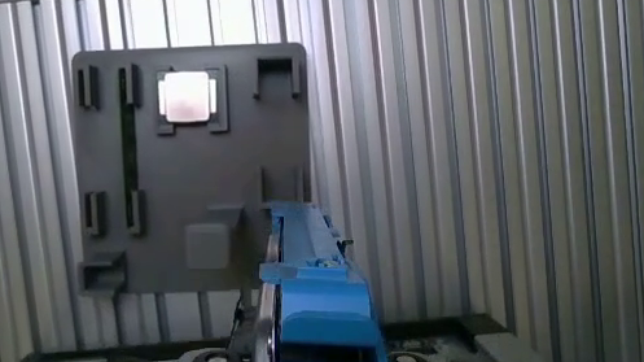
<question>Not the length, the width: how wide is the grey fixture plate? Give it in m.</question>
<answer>I'd estimate 0.206 metres.</answer>
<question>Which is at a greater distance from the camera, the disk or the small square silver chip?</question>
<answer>The small square silver chip is deeper.</answer>
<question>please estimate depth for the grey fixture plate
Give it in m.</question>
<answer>Its depth is about 0.447 metres.</answer>
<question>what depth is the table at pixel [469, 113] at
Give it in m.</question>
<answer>It's roughly 0.451 metres from the lens.</answer>
